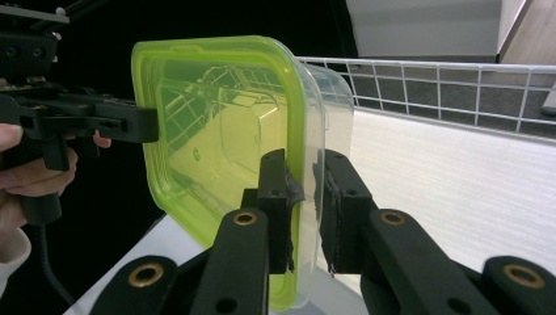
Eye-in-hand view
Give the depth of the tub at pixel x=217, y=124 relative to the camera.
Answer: 178 millimetres or so.
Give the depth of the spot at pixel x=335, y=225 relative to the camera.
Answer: 80 millimetres or so.
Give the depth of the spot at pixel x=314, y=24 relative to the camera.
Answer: 1347 millimetres or so.
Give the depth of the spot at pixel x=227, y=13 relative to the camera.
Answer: 1219 millimetres or so.
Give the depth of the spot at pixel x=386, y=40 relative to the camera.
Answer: 1792 millimetres or so.
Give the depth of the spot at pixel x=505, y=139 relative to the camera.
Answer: 195 millimetres or so.
